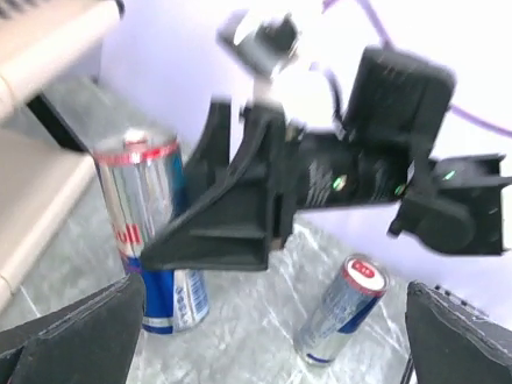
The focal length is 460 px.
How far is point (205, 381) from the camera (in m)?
0.45
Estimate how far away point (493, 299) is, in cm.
70.6
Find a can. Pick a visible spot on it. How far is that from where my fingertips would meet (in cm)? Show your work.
Where the fingertips would meet: at (273, 290), depth ≈ 14.9 cm
Can: at (139, 163), depth ≈ 26.8 cm
Ahead = object depth - fingertip depth = 26.8 - 14.9 = 11.9 cm
Right of the fingertips ≈ -8.4 cm
Down from the fingertips ≈ -6.0 cm
Distance = √(ahead² + right² + down²) = √(11.9² + (-8.4)² + (-6.0)²) = 15.8 cm
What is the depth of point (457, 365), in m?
0.10
